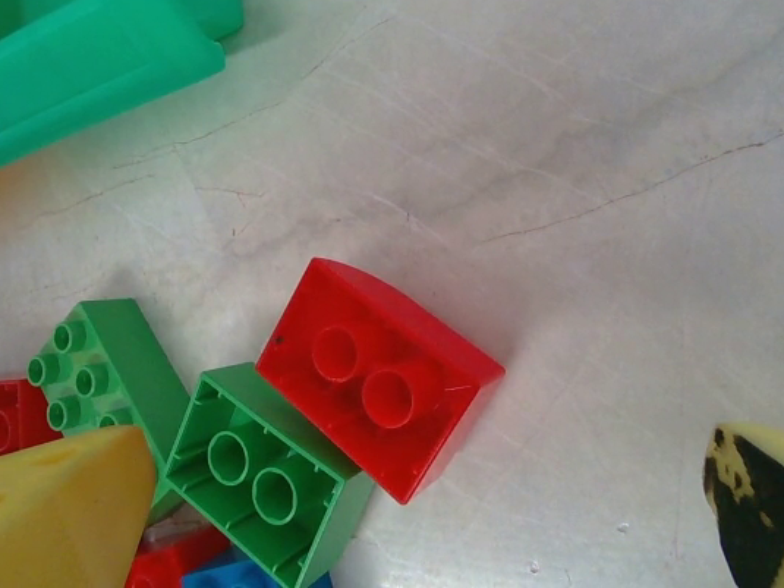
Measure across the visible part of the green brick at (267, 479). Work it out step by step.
Physical size ≈ 5.4 cm
Edge pixels: (190, 404), (342, 552)
Size in the image = √((342 - 190)² + (552 - 404)²) = 212 px
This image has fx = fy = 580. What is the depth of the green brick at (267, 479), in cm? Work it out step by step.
Distance from the camera = focal length × physical size / size in the image = 580 × 5.4 / 212 = 14.8 cm
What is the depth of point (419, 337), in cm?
12.1
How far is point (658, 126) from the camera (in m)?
0.12
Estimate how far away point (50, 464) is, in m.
0.08
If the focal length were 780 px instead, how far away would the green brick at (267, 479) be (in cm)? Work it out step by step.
Distance from the camera = focal length × physical size / size in the image = 780 × 5.4 / 212 = 19.9 cm
